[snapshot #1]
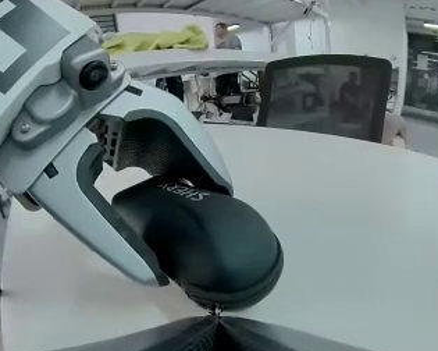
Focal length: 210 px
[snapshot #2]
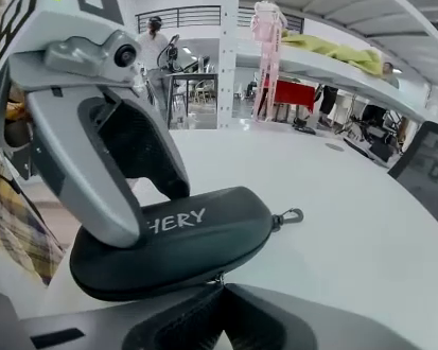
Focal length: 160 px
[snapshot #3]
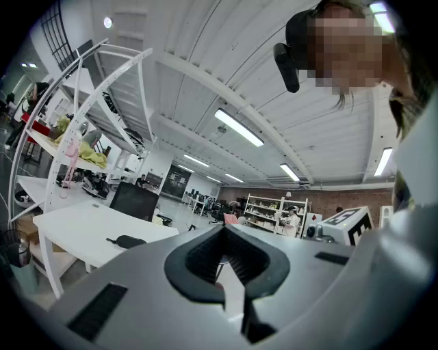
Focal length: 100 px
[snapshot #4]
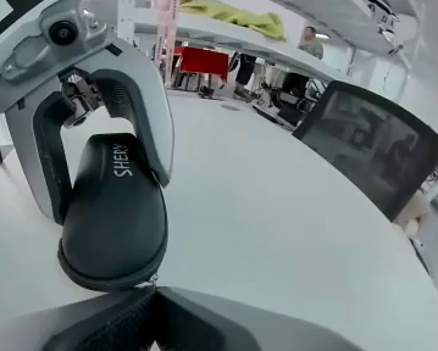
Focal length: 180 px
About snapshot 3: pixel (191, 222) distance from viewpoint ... 364.9 cm.
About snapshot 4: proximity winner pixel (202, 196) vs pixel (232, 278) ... Pixel (232, 278).
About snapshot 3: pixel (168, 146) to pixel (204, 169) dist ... 213.9 cm.
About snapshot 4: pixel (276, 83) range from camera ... 384.4 cm.
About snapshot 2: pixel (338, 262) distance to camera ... 12.8 cm.
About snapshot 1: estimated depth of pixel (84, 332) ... 10.5 cm.
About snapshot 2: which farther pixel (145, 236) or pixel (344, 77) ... Pixel (344, 77).
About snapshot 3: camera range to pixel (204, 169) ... 538.3 cm.
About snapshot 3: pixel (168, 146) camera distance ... 471.9 cm.
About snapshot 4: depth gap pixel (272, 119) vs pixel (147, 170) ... 96.2 cm.
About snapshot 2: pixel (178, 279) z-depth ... 7.2 cm.
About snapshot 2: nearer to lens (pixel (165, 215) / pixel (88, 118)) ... Pixel (88, 118).
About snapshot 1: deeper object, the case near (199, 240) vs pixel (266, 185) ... Pixel (266, 185).
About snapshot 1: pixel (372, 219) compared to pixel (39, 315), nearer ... Pixel (39, 315).
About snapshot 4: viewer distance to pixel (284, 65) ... 145.8 cm.
